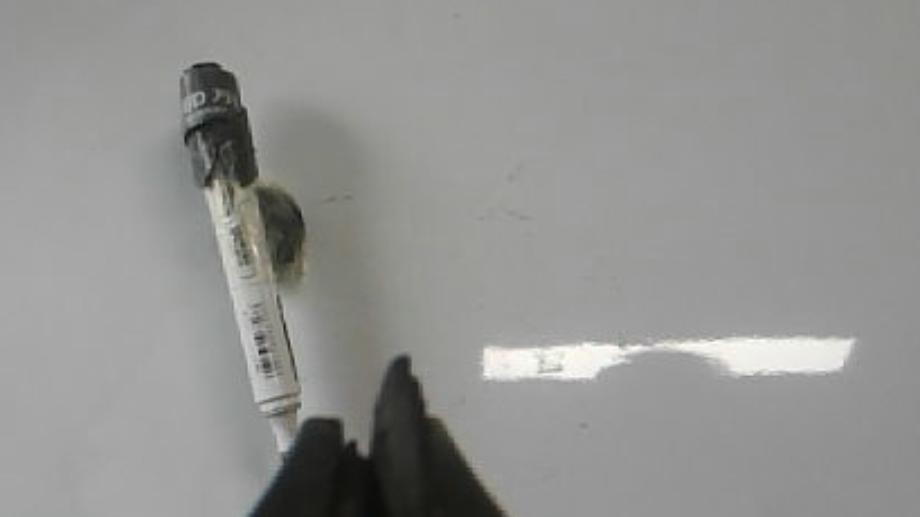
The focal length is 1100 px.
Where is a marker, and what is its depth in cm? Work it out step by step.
Pixel: (212, 115)
Edges: (203, 63), (277, 447)
Apparent size = √((277 − 203)² + (447 − 63)²) = 391 px
Real size ≈ 12.7 cm
Distance from the camera = focal length × real size / apparent size = 1100 × 12.7 / 391 = 35.7 cm
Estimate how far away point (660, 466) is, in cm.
35.5
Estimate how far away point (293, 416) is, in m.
0.357
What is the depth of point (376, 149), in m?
0.380
